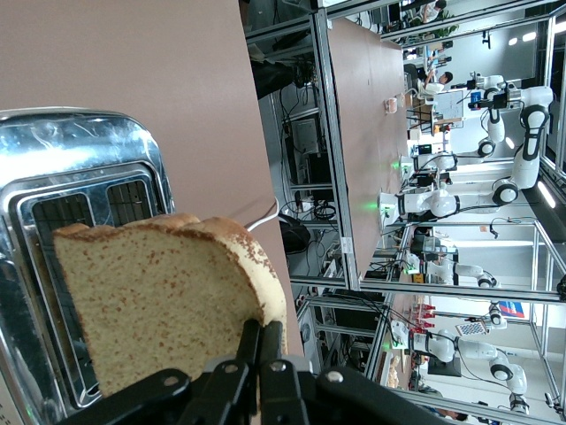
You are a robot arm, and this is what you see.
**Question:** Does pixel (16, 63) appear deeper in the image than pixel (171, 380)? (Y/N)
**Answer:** Y

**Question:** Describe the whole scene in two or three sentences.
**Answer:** A black gripper holds a slice of bread next to a shiny metal toaster on a plain brownish tabletop. Beyond the table is a lab with metal frames, cables and several white robot arms. The image appears turned on its side, and a few people can be seen in the background.

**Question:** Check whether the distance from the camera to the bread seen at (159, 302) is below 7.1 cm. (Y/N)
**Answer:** N

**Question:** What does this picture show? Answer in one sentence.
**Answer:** A robot gripper is holding a slice of bread beside a toaster, with other robot arms in a workspace behind it.

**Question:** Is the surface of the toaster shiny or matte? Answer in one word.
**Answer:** Shiny

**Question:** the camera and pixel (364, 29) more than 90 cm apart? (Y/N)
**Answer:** Y

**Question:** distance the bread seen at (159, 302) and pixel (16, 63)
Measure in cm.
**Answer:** 34.8

